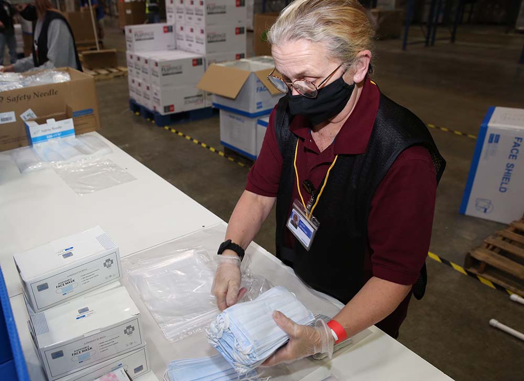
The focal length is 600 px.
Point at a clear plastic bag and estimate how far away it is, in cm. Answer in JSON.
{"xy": [182, 289], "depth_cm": 131.7}
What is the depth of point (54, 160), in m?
1.901
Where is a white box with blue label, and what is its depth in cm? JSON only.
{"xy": [67, 268], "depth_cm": 109.7}
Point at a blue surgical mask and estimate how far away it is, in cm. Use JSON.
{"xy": [255, 328], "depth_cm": 105.1}
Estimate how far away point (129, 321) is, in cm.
104.6
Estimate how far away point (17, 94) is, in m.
1.929
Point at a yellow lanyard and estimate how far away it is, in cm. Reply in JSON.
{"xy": [321, 189], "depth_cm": 122.9}
